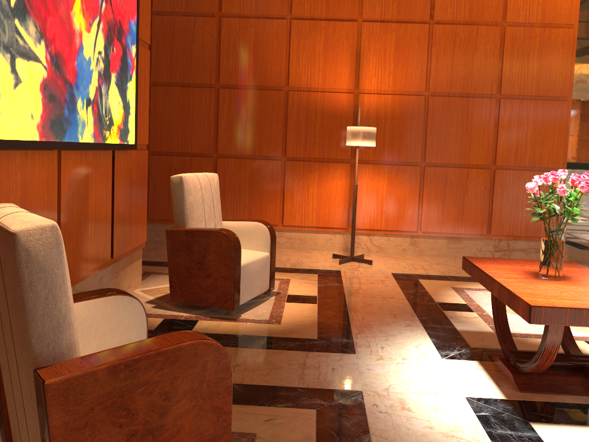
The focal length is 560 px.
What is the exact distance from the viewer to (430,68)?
6.27 metres

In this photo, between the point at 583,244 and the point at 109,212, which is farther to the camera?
the point at 583,244

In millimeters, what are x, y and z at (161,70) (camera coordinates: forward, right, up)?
(6381, -1532, 1740)

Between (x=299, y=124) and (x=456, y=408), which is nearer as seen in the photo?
(x=456, y=408)

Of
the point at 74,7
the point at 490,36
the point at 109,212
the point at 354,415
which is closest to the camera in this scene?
the point at 354,415

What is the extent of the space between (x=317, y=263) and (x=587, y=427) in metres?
3.52

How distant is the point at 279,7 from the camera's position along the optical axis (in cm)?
624

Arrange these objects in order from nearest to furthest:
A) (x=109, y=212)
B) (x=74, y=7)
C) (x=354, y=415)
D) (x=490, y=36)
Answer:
1. (x=354, y=415)
2. (x=74, y=7)
3. (x=109, y=212)
4. (x=490, y=36)

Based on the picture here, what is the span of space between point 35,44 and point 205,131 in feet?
12.8

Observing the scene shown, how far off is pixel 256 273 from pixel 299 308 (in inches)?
16.3

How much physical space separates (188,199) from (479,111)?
3.77 meters

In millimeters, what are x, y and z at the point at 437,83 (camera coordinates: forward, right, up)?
(6270, 1618, 1557)

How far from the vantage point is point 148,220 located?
6630 millimetres

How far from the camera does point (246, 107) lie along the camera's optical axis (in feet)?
21.0

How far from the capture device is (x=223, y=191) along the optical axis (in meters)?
6.53

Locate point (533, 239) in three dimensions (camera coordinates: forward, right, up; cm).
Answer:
(647, 275, -21)

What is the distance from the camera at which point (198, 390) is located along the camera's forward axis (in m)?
1.71

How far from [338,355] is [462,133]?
3909 mm

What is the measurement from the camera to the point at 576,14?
6131 mm

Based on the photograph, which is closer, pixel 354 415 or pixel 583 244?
pixel 354 415

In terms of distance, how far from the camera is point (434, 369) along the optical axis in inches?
123

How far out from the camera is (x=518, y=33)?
20.2 ft

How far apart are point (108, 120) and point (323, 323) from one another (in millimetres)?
1945
